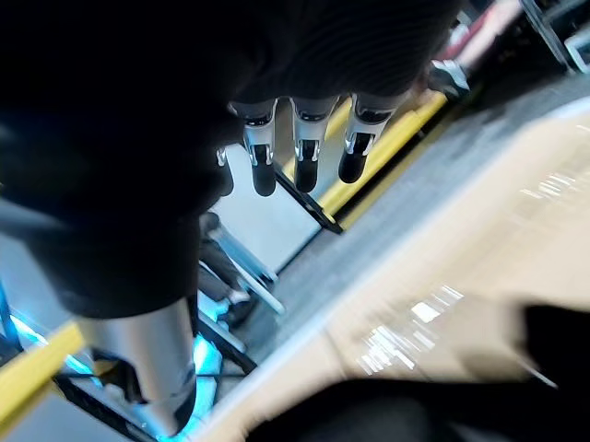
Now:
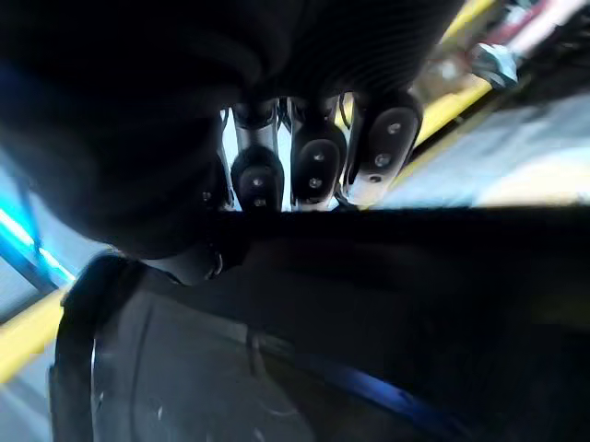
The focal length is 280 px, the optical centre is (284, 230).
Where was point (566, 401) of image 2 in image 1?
out of view
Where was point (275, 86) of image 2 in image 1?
on the gripper
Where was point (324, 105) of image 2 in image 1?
on the gripper
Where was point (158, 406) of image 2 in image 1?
out of view
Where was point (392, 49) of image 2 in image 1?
on the gripper
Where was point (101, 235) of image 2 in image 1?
on the gripper
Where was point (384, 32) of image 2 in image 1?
on the gripper
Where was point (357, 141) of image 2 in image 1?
on the gripper
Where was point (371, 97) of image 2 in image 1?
on the gripper
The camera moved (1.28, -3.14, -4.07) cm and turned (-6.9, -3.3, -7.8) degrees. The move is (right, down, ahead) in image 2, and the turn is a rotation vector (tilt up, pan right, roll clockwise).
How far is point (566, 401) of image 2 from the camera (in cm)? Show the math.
Same point in image 1: out of view, so can't triangulate
Depth ≈ 6.8 cm
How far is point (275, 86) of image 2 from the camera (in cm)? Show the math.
Same point in image 1: it moves with the camera, so can't triangulate
Depth ≈ 6.3 cm
